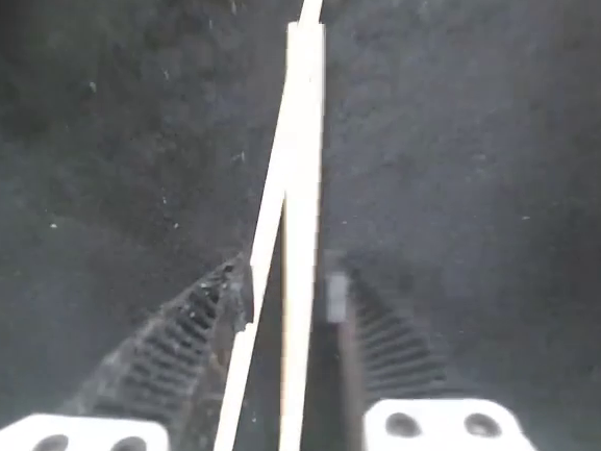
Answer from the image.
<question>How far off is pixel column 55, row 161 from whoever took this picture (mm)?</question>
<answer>About 130 millimeters</answer>
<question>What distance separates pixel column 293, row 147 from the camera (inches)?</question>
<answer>About 5.2 inches</answer>
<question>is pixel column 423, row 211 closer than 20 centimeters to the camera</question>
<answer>Yes</answer>
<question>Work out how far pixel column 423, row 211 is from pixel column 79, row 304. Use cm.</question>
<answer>About 10.4 centimeters</answer>
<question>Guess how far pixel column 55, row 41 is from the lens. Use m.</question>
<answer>About 0.123 meters</answer>
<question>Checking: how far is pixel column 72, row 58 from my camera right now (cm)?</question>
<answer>About 12.4 centimeters</answer>
